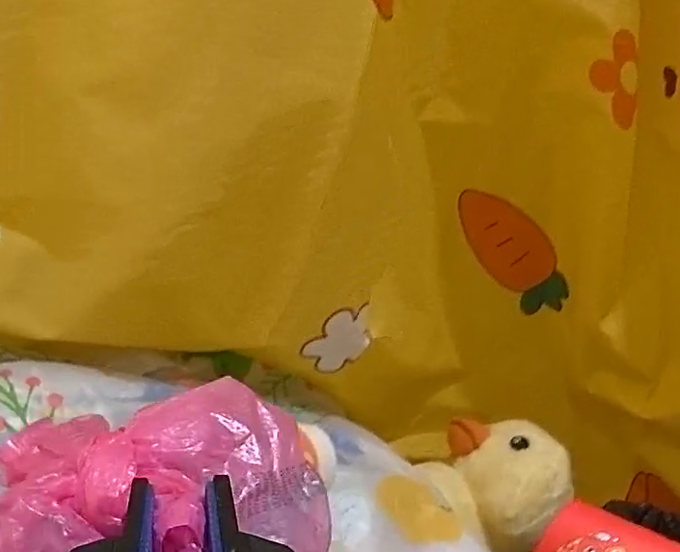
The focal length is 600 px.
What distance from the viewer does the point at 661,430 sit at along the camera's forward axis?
561 mm

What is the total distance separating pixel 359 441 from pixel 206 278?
0.200 metres

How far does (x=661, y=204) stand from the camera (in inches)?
21.07

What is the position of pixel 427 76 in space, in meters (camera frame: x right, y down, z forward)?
(0.091, -0.188, 0.535)

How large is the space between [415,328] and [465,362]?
120mm

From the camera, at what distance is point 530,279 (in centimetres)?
62.4

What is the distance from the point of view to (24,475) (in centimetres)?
14.0

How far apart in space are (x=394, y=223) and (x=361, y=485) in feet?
0.741

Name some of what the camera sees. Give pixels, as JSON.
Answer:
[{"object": "pink plastic bag", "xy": [158, 479]}]

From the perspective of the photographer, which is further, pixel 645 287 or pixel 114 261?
pixel 645 287

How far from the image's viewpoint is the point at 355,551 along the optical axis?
0.351 meters

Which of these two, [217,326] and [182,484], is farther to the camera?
[217,326]

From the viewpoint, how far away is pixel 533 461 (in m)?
0.513

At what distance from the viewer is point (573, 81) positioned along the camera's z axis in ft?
1.579

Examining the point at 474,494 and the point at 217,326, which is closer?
the point at 217,326

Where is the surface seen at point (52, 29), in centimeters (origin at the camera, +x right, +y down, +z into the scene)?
(-17.5, -16.9, 32.8)

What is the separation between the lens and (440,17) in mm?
508
